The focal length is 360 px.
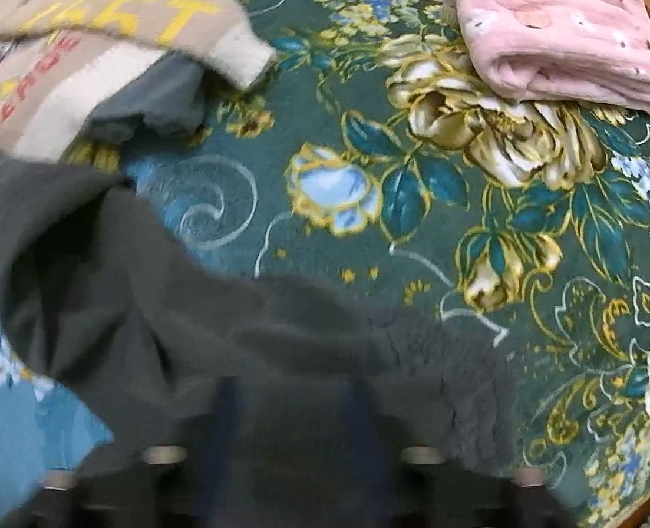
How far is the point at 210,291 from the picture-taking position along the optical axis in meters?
0.24

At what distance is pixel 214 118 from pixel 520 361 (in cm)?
35.1

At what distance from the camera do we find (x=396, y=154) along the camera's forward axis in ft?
0.98

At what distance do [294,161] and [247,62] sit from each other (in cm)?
10.5

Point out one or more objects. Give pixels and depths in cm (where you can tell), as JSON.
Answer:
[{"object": "beige sweater", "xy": [58, 71], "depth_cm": 23.5}, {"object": "small grey garment", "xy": [159, 103], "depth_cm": 25.5}, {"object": "trousers", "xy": [188, 323], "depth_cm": 23.0}, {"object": "folded pink garment", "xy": [560, 23]}, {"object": "blanket", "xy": [488, 205], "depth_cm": 28.7}]

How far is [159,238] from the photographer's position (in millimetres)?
238

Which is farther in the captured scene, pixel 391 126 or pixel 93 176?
pixel 391 126

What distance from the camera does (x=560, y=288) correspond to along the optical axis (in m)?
0.27

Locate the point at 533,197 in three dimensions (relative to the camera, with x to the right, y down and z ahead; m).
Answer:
(0.189, -0.063, 0.285)

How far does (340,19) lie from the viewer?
1.082 feet

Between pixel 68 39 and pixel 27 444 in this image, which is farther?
pixel 27 444

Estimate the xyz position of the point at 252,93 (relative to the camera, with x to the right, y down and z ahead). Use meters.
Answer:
(-0.067, -0.168, 0.320)

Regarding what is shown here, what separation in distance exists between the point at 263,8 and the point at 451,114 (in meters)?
0.24

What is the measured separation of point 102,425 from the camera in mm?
280

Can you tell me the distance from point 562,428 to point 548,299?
11.8 cm

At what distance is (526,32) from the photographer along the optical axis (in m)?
0.25

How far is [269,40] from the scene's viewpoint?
0.33 metres
